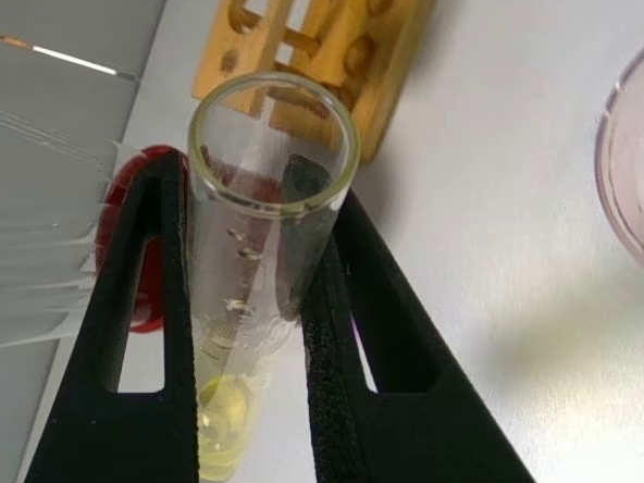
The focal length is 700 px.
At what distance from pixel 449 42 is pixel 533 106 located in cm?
5.0

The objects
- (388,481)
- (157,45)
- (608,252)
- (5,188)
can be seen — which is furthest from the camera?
(157,45)

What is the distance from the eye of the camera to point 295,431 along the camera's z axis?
1.159 feet

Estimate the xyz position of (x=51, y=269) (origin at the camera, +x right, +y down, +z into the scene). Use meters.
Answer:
(-0.195, 0.021, 0.483)

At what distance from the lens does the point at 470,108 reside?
1.003ft

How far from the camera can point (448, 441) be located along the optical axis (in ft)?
0.260

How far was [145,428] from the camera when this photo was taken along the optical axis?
3.03 inches

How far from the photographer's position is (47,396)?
0.512 meters

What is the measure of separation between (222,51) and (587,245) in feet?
0.500

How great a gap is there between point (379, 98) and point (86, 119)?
0.229 meters

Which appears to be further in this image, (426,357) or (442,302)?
(442,302)

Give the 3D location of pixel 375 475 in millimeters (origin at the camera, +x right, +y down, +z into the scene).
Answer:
(5, 24, 75)

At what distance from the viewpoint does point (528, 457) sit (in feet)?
0.913

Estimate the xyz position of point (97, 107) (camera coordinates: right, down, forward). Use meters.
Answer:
(-0.153, -0.092, 0.458)

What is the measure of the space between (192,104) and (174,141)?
0.088ft

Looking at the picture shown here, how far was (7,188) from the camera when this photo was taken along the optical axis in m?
0.434

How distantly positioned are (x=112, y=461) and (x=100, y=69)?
1.379 ft

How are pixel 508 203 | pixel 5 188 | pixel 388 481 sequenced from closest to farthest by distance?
1. pixel 388 481
2. pixel 508 203
3. pixel 5 188

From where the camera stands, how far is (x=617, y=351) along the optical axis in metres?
0.263

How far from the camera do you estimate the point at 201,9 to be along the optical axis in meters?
0.434

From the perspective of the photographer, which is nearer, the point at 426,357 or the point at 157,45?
the point at 426,357

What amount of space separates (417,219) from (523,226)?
4.6 cm

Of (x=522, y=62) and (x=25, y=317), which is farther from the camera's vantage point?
(x=25, y=317)
